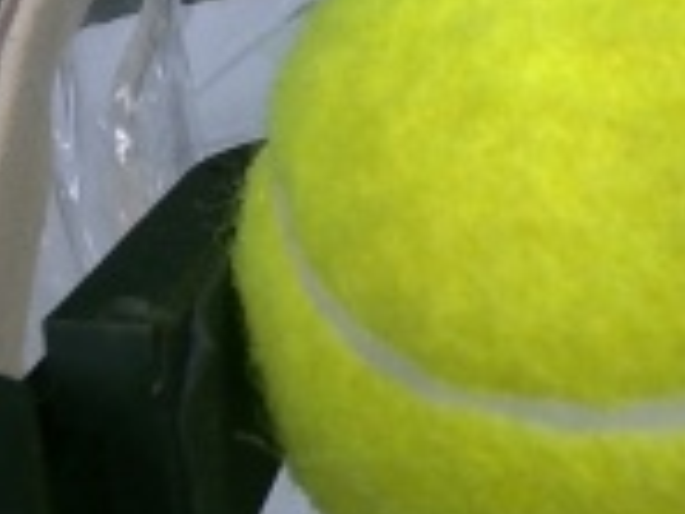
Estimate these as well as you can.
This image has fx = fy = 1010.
Looking at this photo, what's the depth of the spot at pixel <2, 400>, in centimetres? Tell me briefly.
It's roughly 7.2 centimetres from the lens.
Looking at this photo, what's the depth of the spot at pixel <136, 497>, in centimetres? Tell me briefly.
It's roughly 7.4 centimetres from the lens.
Looking at this photo, what's the depth of the spot at pixel <654, 43>, in centimetres? Tell me briefly.
It's roughly 4.3 centimetres from the lens.
